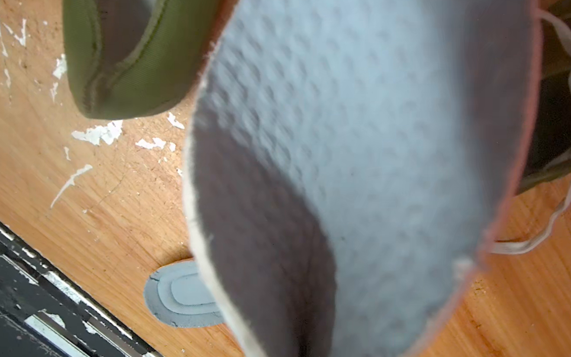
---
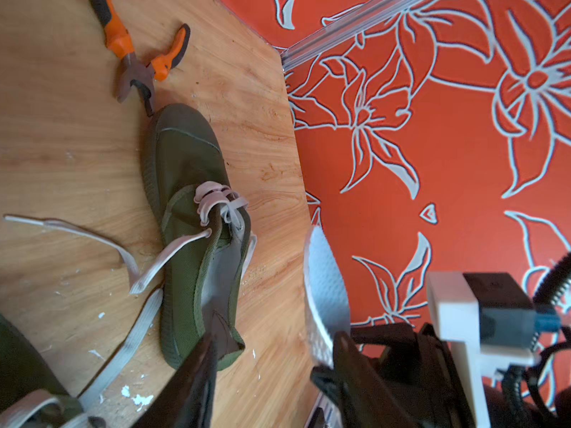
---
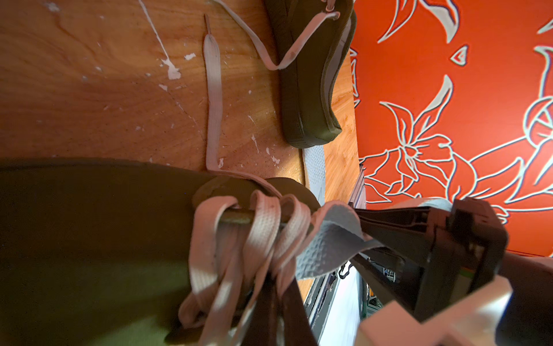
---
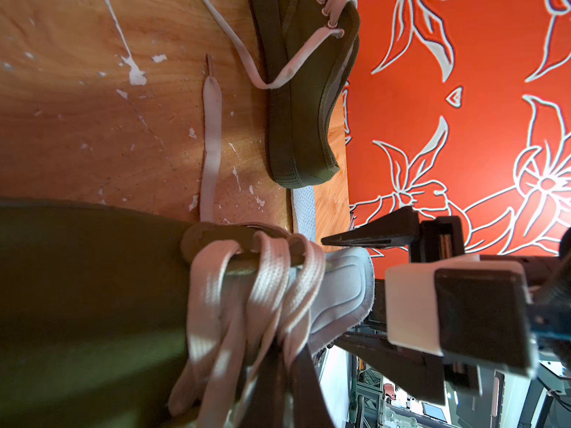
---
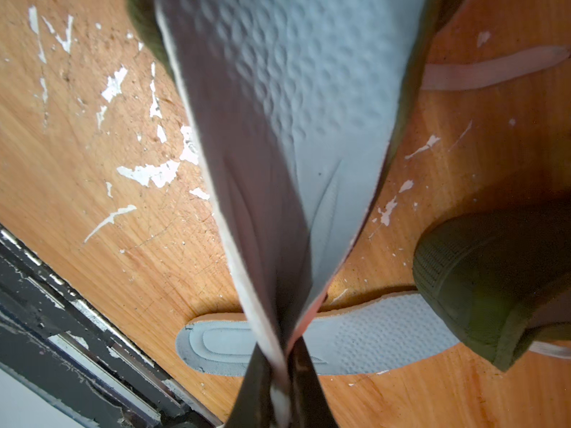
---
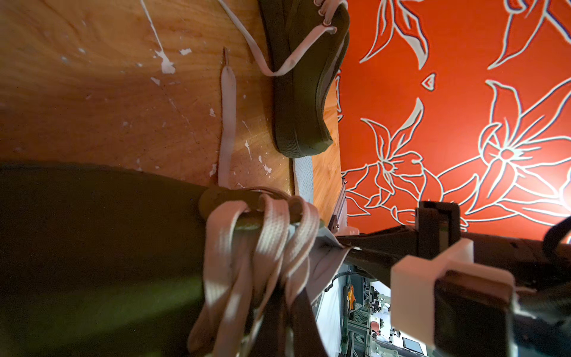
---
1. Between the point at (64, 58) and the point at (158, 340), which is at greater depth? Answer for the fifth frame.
the point at (158, 340)
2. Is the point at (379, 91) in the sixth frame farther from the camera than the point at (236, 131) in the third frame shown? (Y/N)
Y
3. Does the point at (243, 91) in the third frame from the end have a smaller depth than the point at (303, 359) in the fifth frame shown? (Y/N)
N
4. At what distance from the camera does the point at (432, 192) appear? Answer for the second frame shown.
~54.6 centimetres
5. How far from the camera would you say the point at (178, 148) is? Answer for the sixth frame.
~14.0 centimetres
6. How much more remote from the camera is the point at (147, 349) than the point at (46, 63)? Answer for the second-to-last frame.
~9.4 centimetres
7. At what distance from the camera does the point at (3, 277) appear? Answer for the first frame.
~27.3 centimetres
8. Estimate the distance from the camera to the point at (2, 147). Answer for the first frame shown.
~23.3 centimetres
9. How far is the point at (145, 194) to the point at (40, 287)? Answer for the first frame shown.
~13.3 centimetres
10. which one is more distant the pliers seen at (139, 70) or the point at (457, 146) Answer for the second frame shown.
the point at (457, 146)
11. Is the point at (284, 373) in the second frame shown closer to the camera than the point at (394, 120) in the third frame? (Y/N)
Y
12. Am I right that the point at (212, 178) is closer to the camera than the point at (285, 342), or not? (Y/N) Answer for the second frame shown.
Y
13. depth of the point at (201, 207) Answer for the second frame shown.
~20.4 centimetres
